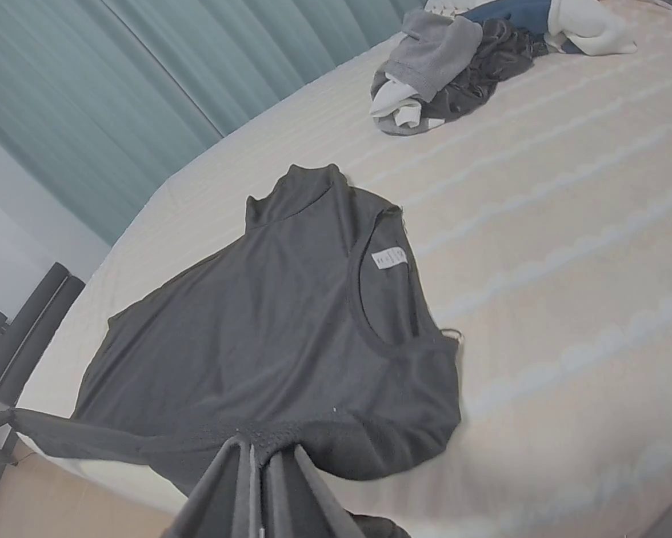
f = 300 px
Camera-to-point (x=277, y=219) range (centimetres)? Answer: 44.4
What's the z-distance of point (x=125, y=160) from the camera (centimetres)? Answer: 168.1
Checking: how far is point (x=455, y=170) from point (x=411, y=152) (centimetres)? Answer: 8.9
